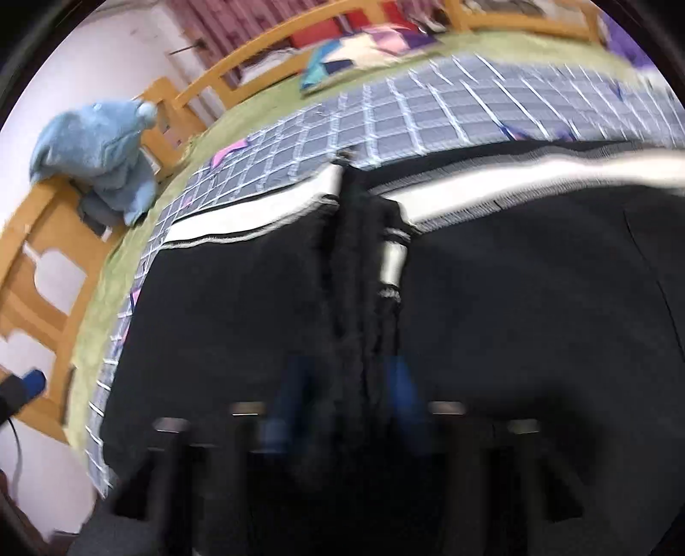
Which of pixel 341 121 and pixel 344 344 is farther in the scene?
pixel 341 121

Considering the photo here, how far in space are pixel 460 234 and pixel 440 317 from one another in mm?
50

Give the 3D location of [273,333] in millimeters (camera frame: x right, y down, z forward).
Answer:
(-38, 22, 133)

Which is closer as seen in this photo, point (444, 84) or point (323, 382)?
point (323, 382)

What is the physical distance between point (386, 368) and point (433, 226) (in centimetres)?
8.3

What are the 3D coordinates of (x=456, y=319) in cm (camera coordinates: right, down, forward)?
(4.7, 1.2, 10.7)

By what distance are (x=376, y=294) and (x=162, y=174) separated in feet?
3.45

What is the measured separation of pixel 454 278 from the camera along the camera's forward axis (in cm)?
11.8

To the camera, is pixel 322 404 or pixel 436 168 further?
pixel 436 168

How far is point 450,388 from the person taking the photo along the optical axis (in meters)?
0.09

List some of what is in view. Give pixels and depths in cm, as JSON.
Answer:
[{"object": "pants", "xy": [514, 300], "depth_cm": 10.0}]

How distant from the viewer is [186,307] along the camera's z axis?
0.17 metres

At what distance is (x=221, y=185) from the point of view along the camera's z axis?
0.32 metres

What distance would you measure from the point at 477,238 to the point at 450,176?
0.05 meters

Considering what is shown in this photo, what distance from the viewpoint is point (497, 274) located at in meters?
0.11

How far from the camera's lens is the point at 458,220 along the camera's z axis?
135 millimetres

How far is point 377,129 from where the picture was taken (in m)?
0.23

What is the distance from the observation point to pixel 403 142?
0.21 m
